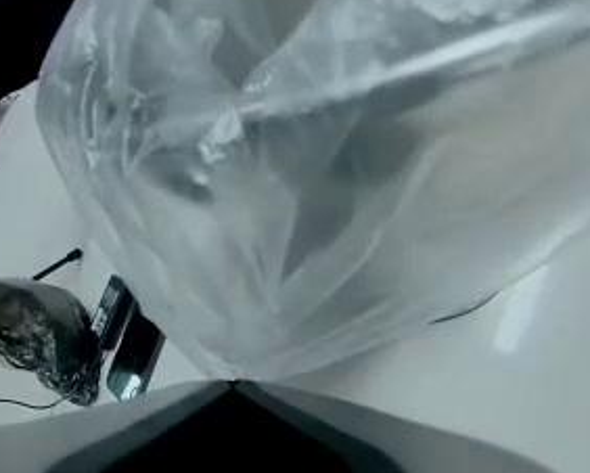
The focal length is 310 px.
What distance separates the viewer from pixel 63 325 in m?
0.402

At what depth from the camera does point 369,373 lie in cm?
31.7

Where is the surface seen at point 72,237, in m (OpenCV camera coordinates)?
(-0.491, 0.005, 0.592)

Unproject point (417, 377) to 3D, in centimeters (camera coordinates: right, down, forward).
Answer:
(12.4, 13.8, 29.8)

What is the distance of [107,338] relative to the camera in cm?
43.4

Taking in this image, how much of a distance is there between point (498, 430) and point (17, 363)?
65.7cm

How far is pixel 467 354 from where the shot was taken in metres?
0.280

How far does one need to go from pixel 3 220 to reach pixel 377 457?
1229mm

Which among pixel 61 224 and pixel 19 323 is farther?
pixel 61 224

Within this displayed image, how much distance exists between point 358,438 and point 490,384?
269 mm

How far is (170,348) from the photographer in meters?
0.406

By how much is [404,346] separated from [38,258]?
0.814 metres

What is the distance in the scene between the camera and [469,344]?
11.06 inches

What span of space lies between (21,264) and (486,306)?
98.3 cm

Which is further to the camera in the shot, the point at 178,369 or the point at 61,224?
the point at 61,224

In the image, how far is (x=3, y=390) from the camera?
20.47 inches

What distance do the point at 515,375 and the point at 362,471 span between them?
0.914 feet

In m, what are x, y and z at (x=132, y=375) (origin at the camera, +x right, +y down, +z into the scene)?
(-0.235, 0.212, 0.408)

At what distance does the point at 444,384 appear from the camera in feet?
0.935

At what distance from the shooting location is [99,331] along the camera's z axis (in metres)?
0.437
